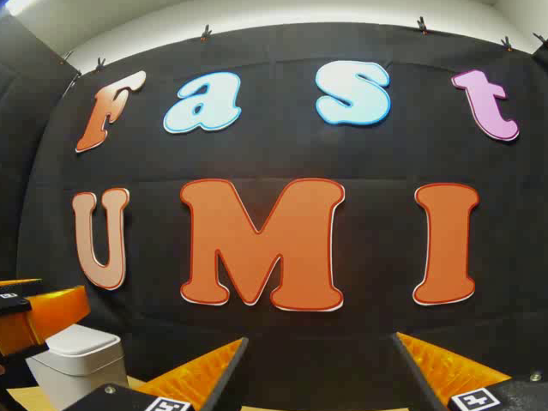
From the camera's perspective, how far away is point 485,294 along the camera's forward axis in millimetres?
450

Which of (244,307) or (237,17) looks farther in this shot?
(237,17)

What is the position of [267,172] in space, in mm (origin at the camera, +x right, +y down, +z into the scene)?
(-16, -82, 588)

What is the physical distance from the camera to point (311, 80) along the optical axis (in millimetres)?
657

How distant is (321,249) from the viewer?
52.8cm

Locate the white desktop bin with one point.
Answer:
(78, 365)

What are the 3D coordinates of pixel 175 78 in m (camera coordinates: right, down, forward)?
(-0.325, -0.453, 0.744)

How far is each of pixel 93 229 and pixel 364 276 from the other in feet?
2.302

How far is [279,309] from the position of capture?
0.527 m

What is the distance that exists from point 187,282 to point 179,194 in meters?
0.227

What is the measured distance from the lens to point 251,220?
1.856ft

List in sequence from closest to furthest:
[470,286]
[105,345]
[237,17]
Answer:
[105,345]
[470,286]
[237,17]

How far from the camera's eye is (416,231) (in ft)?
1.662

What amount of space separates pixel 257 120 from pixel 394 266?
490mm

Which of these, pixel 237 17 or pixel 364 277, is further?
pixel 237 17

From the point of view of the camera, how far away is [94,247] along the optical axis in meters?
0.630

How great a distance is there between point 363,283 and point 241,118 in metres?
0.517

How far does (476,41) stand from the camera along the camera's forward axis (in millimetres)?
628
